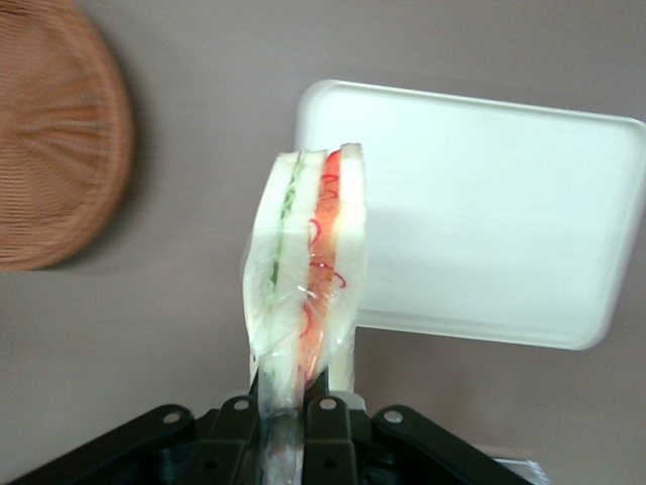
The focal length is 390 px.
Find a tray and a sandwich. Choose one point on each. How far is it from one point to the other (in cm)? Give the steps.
Tray: pixel (483, 221), depth ≈ 44.1 cm
Sandwich: pixel (308, 263), depth ≈ 14.7 cm
Gap in the image plane ≈ 18.8 cm
Depth gap = 44.1 - 14.7 = 29.4 cm
Total distance = √(gap in the image plane² + depth gap²) = √(18.8² + 29.4²) = 34.9 cm
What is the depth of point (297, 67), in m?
0.41
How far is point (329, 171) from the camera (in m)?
0.20
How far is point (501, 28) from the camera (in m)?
0.40
